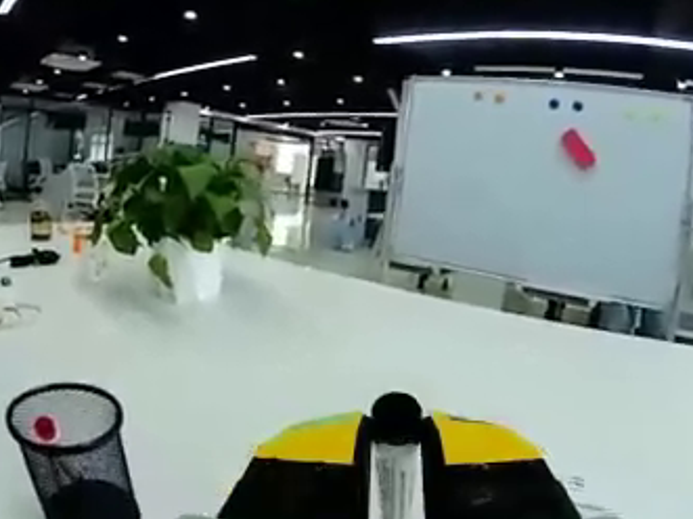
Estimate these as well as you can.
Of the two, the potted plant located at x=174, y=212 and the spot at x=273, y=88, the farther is the spot at x=273, y=88.
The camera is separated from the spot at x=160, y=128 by 4.9 meters.
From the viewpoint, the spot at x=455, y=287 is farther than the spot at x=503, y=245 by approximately 2.1 meters.
